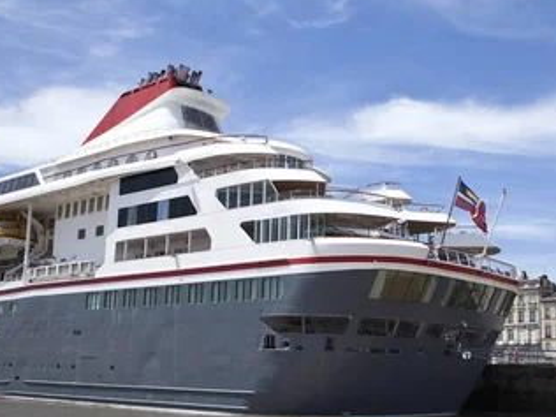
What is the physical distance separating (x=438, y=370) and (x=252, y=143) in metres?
12.9

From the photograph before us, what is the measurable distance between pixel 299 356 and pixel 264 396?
7.37 feet

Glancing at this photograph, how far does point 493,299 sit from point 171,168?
15.5 meters

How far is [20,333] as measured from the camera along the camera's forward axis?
40.3 meters

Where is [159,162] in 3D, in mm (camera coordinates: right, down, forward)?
(-5350, -2053, 35856)

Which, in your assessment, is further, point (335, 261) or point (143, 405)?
point (143, 405)

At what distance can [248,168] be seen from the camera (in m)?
33.0

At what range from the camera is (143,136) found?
39528mm

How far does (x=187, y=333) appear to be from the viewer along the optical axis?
31.5 m

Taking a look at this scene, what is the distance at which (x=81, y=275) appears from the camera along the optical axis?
123 feet

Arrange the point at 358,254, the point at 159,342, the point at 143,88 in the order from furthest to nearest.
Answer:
1. the point at 143,88
2. the point at 159,342
3. the point at 358,254

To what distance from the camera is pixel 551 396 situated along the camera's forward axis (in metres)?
38.8

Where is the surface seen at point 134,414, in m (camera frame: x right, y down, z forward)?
(-5.87, 8.48, 31.84)

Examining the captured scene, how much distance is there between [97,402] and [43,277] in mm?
7656

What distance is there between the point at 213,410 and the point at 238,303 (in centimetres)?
449

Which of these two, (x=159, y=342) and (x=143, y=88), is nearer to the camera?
(x=159, y=342)

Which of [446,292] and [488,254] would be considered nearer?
[446,292]

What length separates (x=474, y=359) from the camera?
31174mm

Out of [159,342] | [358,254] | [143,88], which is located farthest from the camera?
[143,88]

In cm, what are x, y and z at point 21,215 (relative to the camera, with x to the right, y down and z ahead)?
(-1456, 47, 4579)

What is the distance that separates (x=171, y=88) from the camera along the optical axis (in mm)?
42188

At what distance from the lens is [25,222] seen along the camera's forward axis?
45.5 metres

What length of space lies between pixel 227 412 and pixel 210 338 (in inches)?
117
